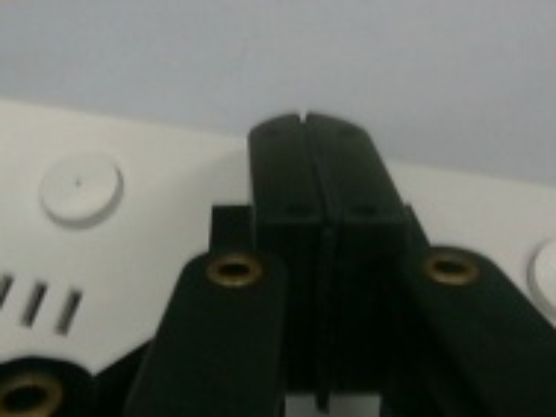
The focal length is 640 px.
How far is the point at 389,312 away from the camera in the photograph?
79 millimetres

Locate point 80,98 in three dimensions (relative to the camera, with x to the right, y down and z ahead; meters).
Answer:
(-0.052, -0.029, 0.165)

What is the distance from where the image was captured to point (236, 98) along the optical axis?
16.3 cm

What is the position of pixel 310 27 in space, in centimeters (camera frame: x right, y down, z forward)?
(0.9, -4.9, 17.3)

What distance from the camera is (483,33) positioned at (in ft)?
0.555

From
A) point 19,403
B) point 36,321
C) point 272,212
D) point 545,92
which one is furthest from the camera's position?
point 545,92

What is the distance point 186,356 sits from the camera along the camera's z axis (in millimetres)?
61

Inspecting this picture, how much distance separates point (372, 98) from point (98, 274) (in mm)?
86

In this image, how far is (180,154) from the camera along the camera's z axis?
11.6 centimetres

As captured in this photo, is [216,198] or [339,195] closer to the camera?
[339,195]

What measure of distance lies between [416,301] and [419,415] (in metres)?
0.013

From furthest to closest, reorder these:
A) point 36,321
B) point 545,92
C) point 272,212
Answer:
point 545,92 > point 36,321 > point 272,212

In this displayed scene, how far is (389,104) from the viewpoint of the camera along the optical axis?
0.160 metres

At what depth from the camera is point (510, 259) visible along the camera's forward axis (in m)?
0.103

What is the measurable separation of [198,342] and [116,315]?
43 mm

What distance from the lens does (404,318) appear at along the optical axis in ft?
0.243

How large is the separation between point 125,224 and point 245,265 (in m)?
0.041

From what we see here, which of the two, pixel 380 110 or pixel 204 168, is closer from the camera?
pixel 204 168

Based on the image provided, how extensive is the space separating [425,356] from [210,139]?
0.063 meters

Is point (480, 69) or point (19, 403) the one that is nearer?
point (19, 403)

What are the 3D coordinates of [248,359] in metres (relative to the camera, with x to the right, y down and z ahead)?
(-0.003, 0.014, 0.061)

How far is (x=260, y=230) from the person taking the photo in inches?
3.17

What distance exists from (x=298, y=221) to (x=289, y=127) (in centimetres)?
3.1
